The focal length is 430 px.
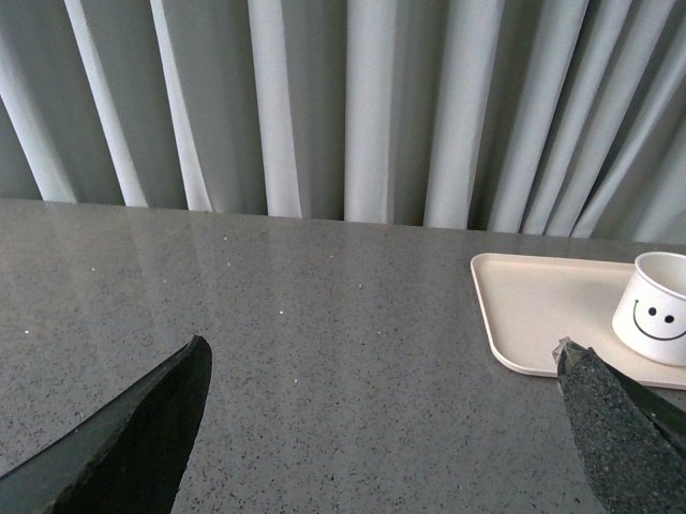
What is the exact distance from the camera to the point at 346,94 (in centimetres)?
60.0

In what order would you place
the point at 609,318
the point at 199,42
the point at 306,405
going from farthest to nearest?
the point at 199,42 > the point at 609,318 > the point at 306,405

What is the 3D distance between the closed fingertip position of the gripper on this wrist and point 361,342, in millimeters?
355

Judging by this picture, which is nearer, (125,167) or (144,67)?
(144,67)

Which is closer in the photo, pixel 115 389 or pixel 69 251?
pixel 115 389

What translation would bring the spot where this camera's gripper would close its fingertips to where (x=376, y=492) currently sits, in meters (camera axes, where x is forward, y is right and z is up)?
(0.211, 0.017, -0.147)

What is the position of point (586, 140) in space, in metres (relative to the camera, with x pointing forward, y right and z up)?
(0.580, 0.335, 0.168)

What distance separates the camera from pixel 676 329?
1.309 feet

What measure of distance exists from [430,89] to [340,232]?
0.797 ft

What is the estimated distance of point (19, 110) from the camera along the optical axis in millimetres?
651

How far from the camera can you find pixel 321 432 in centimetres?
35.6

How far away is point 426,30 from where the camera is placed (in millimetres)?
550

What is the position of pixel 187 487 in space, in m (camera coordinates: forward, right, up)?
(0.312, -0.114, -0.165)

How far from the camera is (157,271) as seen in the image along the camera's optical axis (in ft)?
1.84

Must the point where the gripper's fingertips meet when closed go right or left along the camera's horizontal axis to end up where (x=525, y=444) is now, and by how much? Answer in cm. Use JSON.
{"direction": "right", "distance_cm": 14.2}

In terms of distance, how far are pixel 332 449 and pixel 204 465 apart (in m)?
0.10

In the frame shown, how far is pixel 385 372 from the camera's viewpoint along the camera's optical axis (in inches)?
16.34

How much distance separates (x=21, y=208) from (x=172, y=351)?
0.51 m

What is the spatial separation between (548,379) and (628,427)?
0.38m

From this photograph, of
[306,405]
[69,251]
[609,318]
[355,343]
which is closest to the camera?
[306,405]

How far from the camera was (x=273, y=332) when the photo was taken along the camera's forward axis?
46.2 cm

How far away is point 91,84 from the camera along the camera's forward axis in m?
0.61

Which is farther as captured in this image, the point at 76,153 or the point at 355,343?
the point at 76,153

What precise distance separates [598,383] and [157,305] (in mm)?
495

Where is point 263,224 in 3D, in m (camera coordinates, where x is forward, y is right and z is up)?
(0.685, -0.126, 0.063)

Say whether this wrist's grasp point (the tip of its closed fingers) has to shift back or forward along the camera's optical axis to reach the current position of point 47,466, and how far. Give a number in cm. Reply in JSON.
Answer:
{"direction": "back", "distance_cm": 4.0}

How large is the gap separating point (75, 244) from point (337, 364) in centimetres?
45.2
